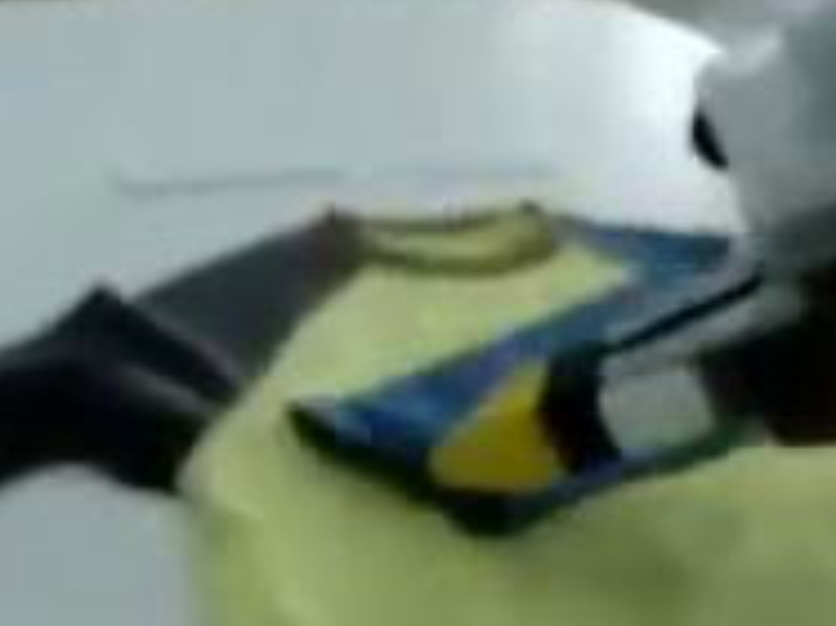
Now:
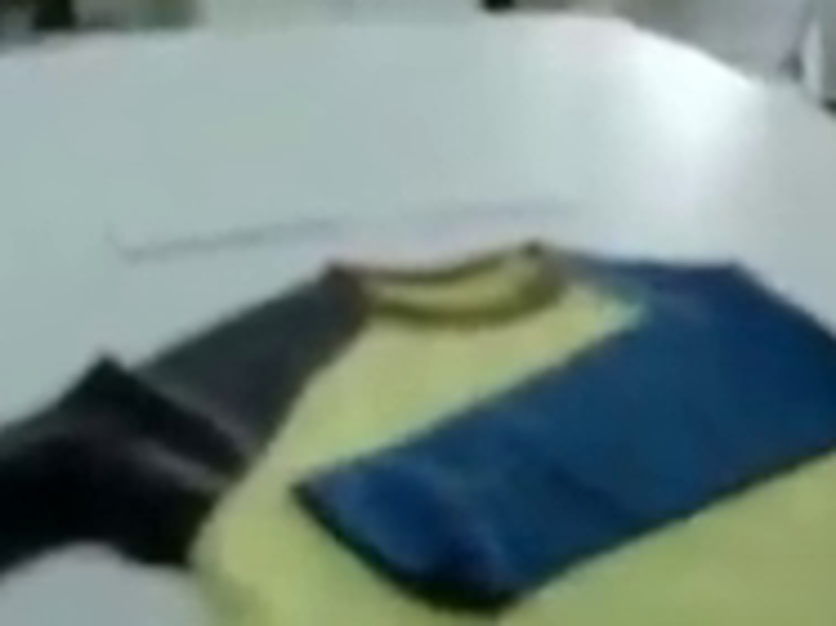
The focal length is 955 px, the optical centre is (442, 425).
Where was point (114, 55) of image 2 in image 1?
[115, 8]
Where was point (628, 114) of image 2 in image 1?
[628, 89]
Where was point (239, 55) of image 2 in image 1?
[241, 14]
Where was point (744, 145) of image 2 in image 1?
hidden
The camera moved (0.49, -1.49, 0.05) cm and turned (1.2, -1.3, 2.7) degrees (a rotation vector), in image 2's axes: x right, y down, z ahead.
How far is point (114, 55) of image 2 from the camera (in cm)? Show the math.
In image 1: (115, 8)
Lens distortion: too large to triangulate
Estimated depth ≈ 89.7 cm
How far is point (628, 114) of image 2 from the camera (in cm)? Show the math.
In image 1: (628, 89)
Lens distortion: too large to triangulate
Estimated depth ≈ 82.3 cm
